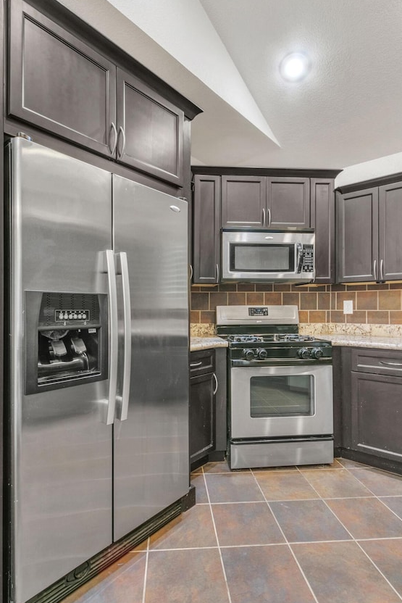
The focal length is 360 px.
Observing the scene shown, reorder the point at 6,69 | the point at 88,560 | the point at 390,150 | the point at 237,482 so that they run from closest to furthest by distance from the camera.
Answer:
the point at 6,69
the point at 88,560
the point at 237,482
the point at 390,150

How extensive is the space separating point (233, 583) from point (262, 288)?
2308 millimetres

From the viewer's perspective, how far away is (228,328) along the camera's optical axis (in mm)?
3250

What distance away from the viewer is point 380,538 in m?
1.83

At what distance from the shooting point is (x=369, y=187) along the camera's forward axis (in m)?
3.01

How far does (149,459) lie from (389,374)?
1.79 metres

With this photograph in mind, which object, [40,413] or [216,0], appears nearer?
[40,413]

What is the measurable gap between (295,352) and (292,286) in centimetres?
93

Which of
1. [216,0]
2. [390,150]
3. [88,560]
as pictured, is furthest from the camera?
[390,150]

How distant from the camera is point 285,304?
134 inches

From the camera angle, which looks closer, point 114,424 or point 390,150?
point 114,424

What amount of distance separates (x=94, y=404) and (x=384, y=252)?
101 inches

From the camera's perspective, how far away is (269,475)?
2.54 meters

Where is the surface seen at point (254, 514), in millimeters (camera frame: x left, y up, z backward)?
(-300, -1198, -2027)

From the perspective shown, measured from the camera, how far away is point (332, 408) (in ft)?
8.92

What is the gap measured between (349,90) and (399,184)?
37.5 inches

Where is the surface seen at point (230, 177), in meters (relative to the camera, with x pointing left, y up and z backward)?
(-0.25, 1.06, -3.04)

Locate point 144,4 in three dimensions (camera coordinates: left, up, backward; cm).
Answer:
(24, 128, -152)

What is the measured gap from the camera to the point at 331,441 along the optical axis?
2.70 metres

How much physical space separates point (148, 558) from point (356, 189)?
9.92 feet

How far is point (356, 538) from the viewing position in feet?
6.00

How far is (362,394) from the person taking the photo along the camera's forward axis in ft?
8.80

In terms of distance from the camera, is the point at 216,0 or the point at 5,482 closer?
the point at 5,482
